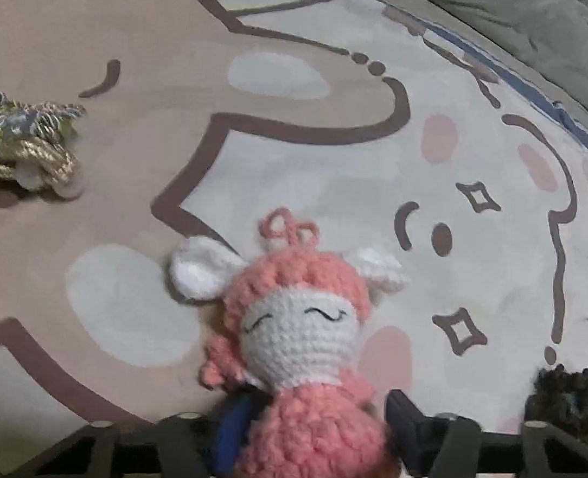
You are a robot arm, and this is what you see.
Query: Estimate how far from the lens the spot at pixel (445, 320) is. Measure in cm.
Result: About 20.1 centimeters from the camera.
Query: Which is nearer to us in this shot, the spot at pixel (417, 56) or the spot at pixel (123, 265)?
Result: The spot at pixel (123, 265) is nearer.
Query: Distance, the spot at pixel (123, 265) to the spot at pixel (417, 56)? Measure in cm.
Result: Straight line: 26.7 centimeters.
